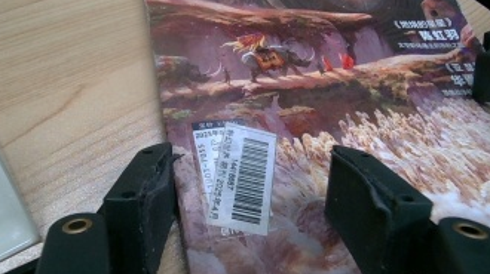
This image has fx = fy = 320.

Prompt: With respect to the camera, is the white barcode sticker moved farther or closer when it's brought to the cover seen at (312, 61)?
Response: Farther.

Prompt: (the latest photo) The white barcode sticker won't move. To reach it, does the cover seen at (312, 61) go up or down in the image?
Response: Down.

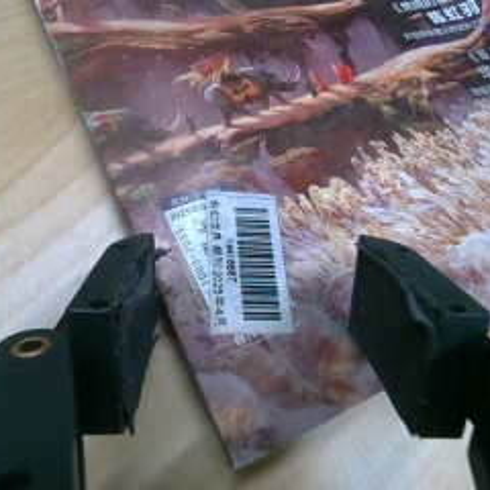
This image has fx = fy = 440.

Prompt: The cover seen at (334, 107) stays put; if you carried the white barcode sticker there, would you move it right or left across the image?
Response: Right.

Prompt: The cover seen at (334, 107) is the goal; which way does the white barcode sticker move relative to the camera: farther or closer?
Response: Farther.

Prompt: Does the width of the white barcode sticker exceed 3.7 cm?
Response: Nope.

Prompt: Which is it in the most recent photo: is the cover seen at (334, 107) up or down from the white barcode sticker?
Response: Up.

